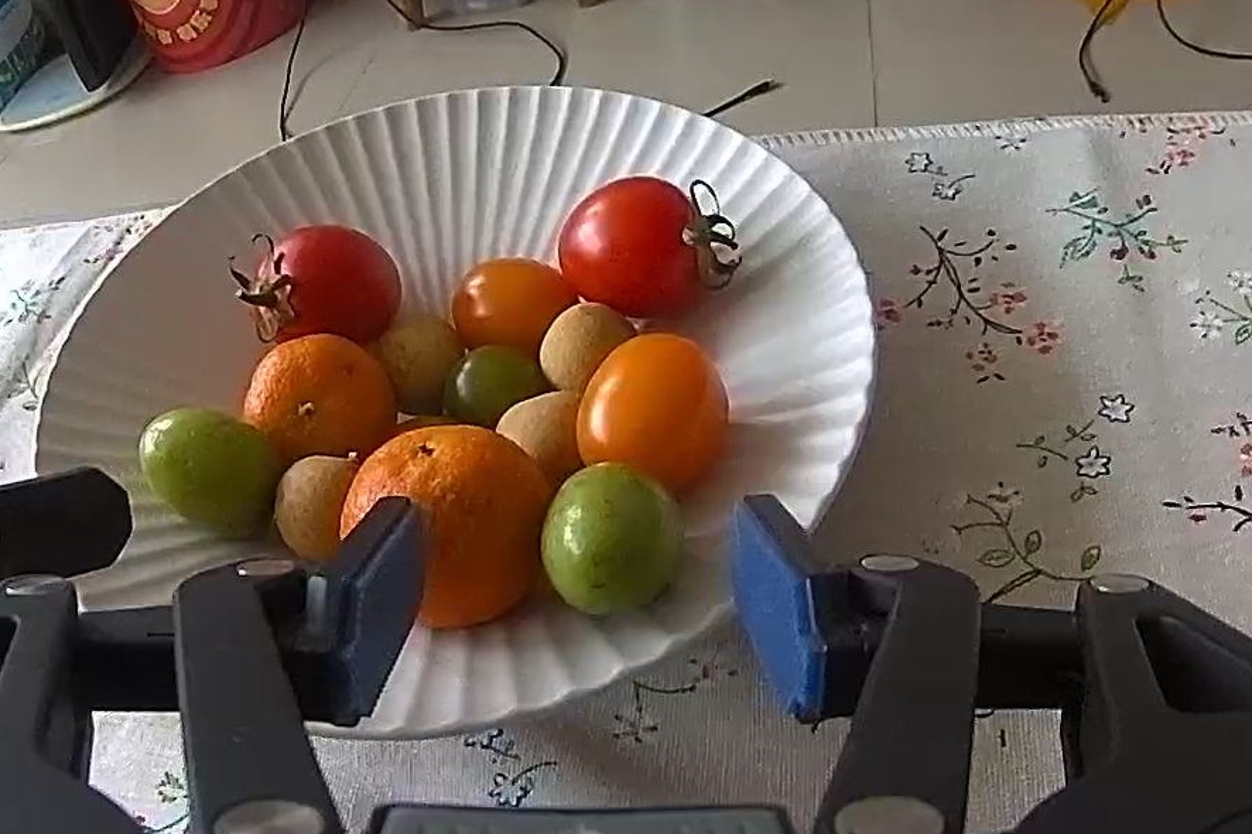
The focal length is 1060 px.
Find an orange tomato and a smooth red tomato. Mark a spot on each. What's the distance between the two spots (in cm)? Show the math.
Orange tomato: pixel (652, 409), depth ≈ 21.1 cm
Smooth red tomato: pixel (643, 249), depth ≈ 25.0 cm
Difference in the image plane ≈ 3.3 cm
Depth difference = 25.0 − 21.1 = 3.9 cm
Distance = √(difference in the image plane² + depth difference²) = √(3.3² + 3.9²) = 5.1 cm
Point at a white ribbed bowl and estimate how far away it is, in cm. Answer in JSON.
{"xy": [455, 178], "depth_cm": 31.5}
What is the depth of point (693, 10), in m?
1.129
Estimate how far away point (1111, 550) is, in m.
0.203
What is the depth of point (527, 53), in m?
1.143
